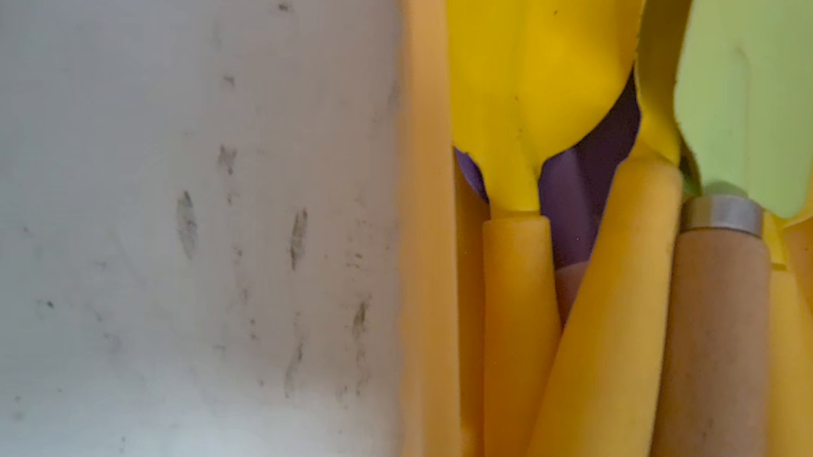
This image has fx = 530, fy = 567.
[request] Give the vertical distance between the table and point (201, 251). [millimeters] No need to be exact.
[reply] 0mm
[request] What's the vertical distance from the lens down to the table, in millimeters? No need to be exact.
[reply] 140mm
